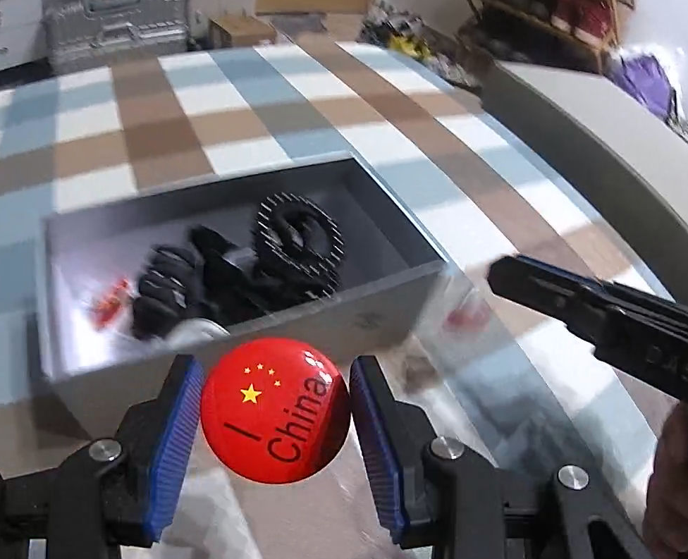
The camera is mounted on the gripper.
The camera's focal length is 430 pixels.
Operator: Which is farther away in this picture, the point at (126, 207) or the point at (110, 517)? Return JSON.
Robot: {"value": "point at (126, 207)"}
Operator: So how far away from us is the point at (630, 295) in this picture, in inches? Return JSON.
Robot: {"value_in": 7.2}
Operator: Which would the camera see as farther away: the point at (129, 401) or the point at (6, 99)? Return JSON.
Robot: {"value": "point at (6, 99)"}
Operator: Camera-wise, the point at (84, 246) or the point at (541, 114), which is closer? Return JSON.
Robot: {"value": "point at (84, 246)"}
Operator: Determine the distance from the point at (6, 99) to the point at (541, 114). Give it in inches. Return JSON.
Robot: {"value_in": 25.2}
Operator: For the log: distance between the point at (630, 295) and the point at (126, 207), in inches? Return JSON.
Robot: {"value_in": 10.2}
